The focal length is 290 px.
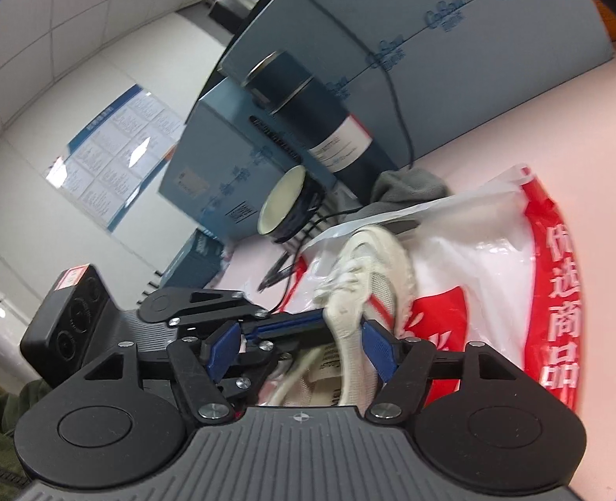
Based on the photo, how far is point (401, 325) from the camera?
8.47 inches

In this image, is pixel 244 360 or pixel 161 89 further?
pixel 161 89

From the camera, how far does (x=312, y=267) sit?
0.366m

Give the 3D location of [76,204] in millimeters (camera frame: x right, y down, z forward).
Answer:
(-1690, -352, 1630)

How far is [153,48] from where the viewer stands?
215.8 cm

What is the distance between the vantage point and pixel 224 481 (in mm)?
34

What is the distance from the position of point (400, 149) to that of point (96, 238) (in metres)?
2.111

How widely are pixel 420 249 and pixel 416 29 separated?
0.789 ft

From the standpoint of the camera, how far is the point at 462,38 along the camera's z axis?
22.4cm

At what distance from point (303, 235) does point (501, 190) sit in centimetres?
25.6

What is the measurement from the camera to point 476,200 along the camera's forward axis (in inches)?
8.41

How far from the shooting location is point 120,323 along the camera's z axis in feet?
0.596

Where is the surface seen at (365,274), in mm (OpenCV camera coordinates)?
(42, 18, 214)

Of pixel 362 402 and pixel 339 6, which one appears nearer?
pixel 362 402

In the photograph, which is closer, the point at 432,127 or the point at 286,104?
the point at 286,104

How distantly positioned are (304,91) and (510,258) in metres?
0.242

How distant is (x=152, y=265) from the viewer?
192.8cm
